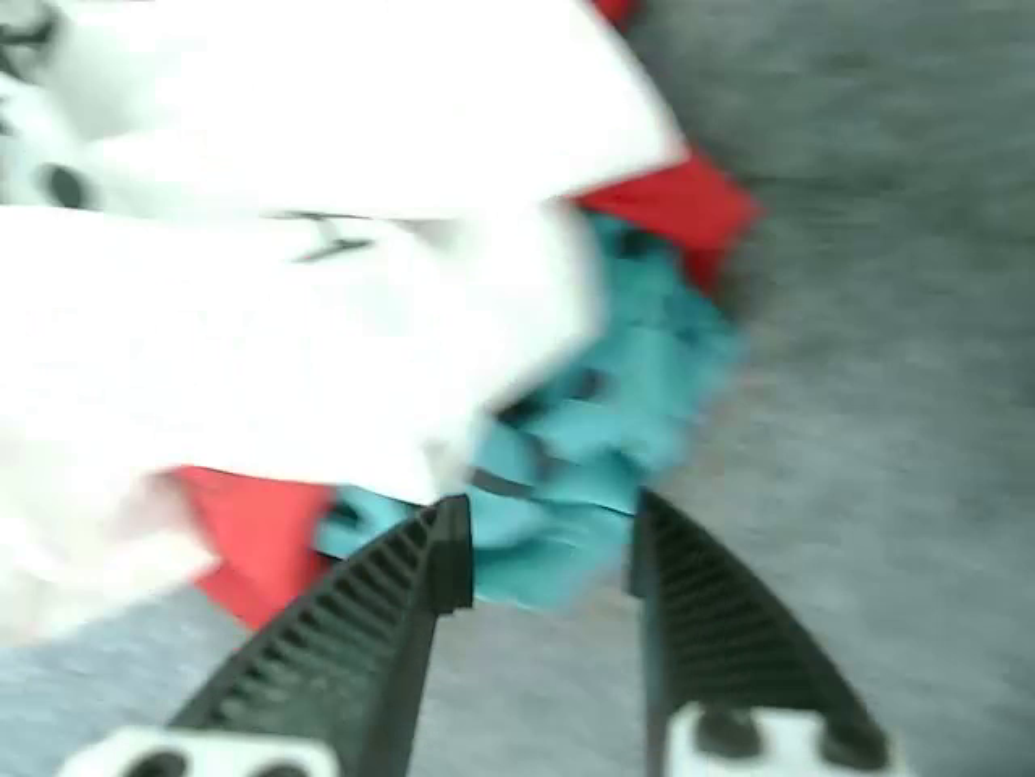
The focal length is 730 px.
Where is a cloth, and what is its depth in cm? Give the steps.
Position in the image: (561, 462)
Edge pixels: (510, 600), (677, 257)
Apparent size = √((677 − 510)² + (600 − 257)²) = 381 px
Real size ≈ 9.7 cm
Depth = focal length × real size ÷ apparent size = 730 × 9.7 ÷ 381 = 18.6 cm
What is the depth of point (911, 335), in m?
0.212
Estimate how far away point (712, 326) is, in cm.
19.5
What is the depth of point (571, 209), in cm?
17.6
